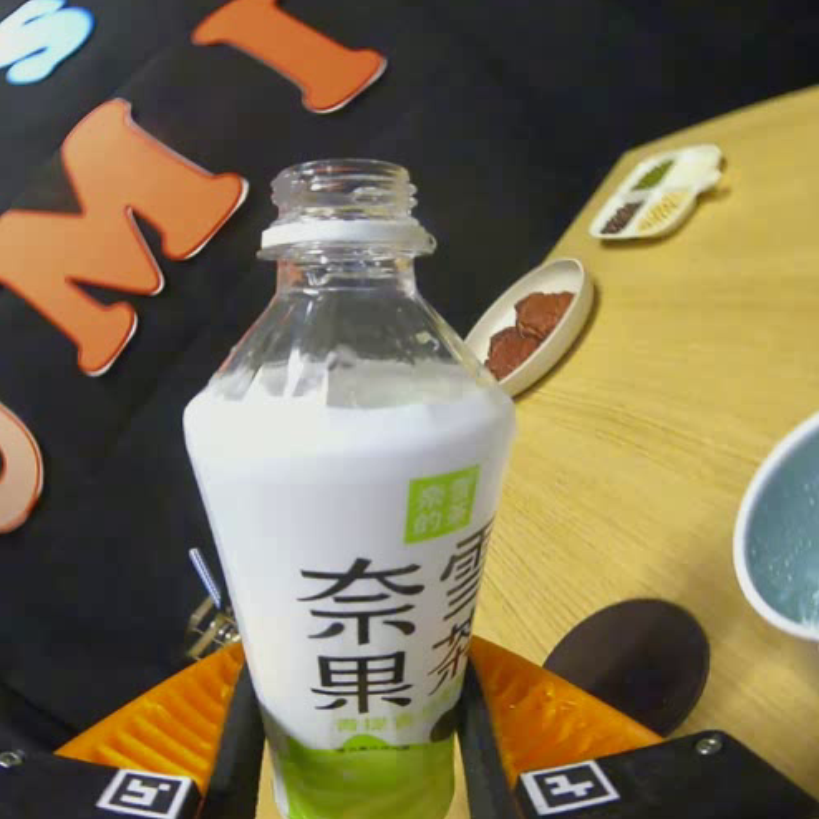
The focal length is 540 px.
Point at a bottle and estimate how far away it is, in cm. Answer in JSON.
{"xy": [352, 526], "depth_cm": 7.9}
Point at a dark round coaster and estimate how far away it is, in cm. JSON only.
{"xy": [629, 660], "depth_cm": 20.5}
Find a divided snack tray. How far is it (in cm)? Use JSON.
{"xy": [659, 193], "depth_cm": 45.3}
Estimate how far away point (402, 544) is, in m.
0.082
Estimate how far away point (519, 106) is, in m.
0.659
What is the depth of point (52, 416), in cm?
64.9
